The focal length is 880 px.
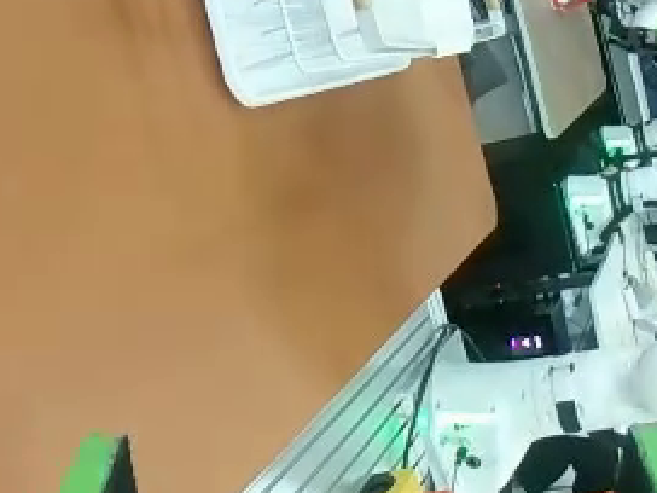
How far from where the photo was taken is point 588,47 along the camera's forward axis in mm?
2662

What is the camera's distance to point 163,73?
62.5 centimetres

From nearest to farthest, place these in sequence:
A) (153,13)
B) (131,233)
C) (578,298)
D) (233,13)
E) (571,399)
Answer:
1. (131,233)
2. (153,13)
3. (233,13)
4. (571,399)
5. (578,298)

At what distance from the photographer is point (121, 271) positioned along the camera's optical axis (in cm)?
55.5

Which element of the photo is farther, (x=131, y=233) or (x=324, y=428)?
(x=324, y=428)

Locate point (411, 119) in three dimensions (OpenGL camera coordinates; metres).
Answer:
(0.102, 0.156, -1.065)

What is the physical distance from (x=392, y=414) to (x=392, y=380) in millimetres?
45

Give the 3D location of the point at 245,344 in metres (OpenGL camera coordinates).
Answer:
(-0.064, -0.075, -0.664)

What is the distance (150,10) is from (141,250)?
0.18 m

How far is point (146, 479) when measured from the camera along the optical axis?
1.767 ft

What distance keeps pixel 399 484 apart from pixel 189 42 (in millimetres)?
548

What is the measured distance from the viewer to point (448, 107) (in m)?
1.19

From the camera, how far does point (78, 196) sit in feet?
1.73

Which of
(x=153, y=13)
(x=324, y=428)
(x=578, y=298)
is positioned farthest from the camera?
(x=578, y=298)

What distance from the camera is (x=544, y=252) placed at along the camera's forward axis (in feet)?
7.29

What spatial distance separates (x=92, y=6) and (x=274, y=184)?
23.7 cm

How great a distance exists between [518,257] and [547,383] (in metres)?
1.20

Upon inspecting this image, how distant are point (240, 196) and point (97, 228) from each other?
0.17 m

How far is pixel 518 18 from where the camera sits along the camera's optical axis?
201.8 cm

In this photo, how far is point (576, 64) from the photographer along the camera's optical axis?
2446mm

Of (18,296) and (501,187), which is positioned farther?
(501,187)

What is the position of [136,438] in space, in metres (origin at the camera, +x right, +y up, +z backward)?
(-0.122, -0.122, -0.539)

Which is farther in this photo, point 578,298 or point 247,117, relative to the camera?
point 578,298
